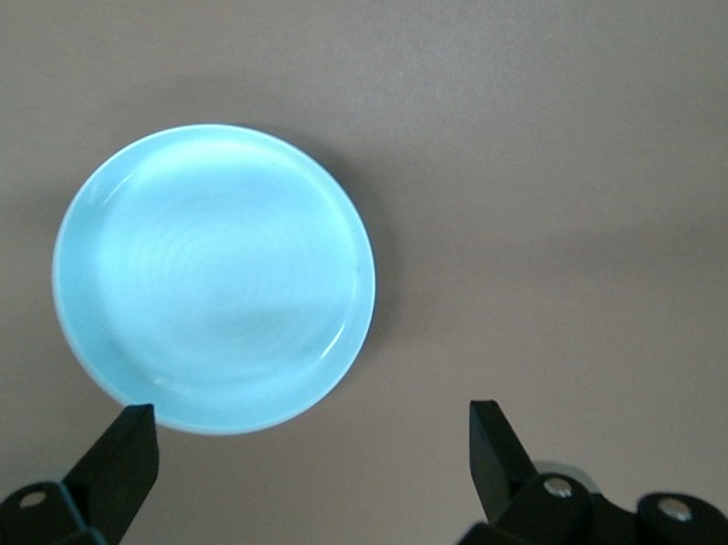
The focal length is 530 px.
Operator: Give me the width of the plate, please.
Robot: In reality, the plate is 0.19 meters wide.
Operator: Give me the range from the camera to the plate.
Robot: From the viewpoint of this photo, the plate is 0.32 meters away.
